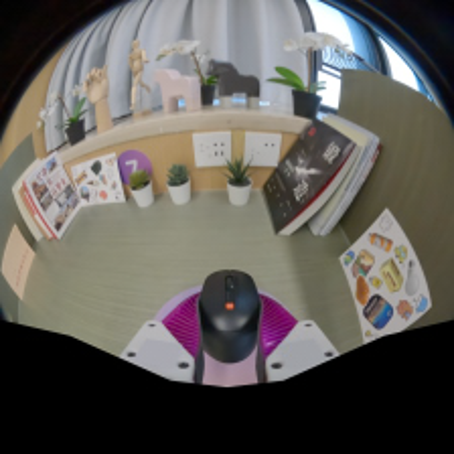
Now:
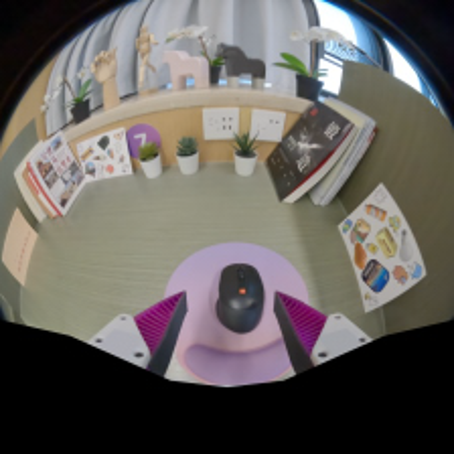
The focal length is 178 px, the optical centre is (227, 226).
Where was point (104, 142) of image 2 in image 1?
[96, 168]
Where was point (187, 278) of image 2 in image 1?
hidden
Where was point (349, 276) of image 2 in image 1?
[350, 314]
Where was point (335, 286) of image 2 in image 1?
[333, 326]
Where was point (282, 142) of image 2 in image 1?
[279, 167]
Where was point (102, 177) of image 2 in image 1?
[96, 202]
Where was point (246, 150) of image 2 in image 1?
[239, 178]
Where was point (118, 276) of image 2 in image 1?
[105, 309]
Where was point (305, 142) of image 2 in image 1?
[302, 167]
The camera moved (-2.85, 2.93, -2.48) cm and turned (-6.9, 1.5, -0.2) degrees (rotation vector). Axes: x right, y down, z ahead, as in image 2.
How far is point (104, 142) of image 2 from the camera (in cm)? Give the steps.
Match in image 1: (96, 168)
Lens distortion: too large to triangulate
Depth ~ 38.5 cm
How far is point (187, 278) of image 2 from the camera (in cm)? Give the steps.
Match in image 1: hidden, so can't triangulate
Depth ~ 27.7 cm
